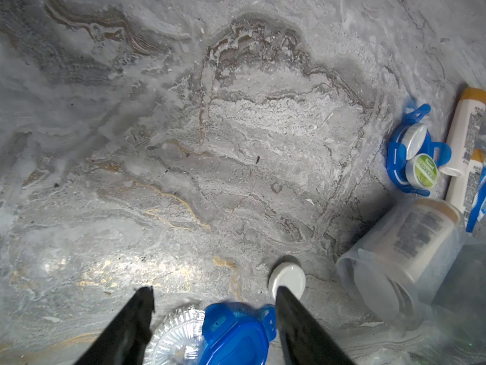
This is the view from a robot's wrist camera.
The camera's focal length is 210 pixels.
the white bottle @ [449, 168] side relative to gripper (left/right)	Right.
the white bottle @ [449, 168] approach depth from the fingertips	22.5 cm.
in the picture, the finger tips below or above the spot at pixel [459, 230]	Below.
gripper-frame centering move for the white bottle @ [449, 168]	Right: 34.8 cm, down: 4.2 cm.
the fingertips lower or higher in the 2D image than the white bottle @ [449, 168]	Lower.
